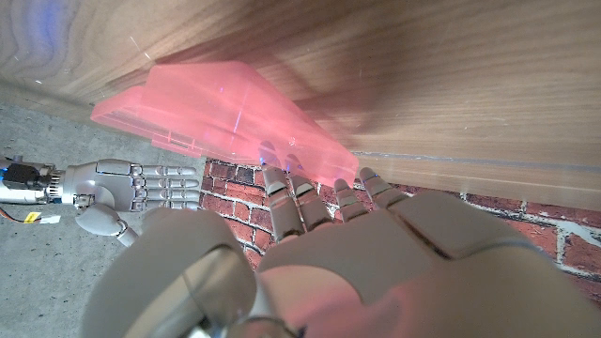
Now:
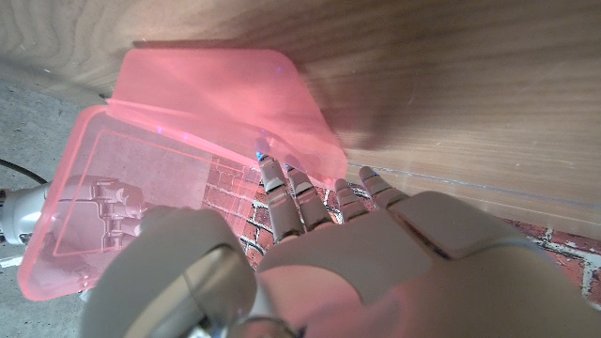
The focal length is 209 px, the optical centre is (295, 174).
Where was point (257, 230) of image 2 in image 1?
[253, 231]
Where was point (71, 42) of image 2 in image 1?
[64, 47]
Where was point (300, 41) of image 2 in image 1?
[261, 25]
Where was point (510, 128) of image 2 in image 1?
[444, 90]
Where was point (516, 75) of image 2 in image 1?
[427, 38]
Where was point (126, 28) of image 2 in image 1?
[115, 28]
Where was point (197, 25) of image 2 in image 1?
[176, 19]
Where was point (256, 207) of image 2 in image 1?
[251, 208]
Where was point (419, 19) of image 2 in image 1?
out of view
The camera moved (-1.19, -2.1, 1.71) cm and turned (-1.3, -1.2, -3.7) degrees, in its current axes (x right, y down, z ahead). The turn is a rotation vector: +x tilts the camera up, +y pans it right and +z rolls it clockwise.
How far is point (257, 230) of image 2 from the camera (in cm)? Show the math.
Match in image 1: (253, 231)
Lens distortion: small
Without the rotation = (253, 231) rotated by (1.3, 1.2, 3.7) degrees = (254, 223)
Parallax in y = 223 - 230 = -7 px, too small to triangulate
Depth: about 78.2 cm
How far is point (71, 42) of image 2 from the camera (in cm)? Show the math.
Match in image 1: (64, 47)
Lens distortion: small, but non-square pixels can throw off triangulation
Depth: about 16.0 cm
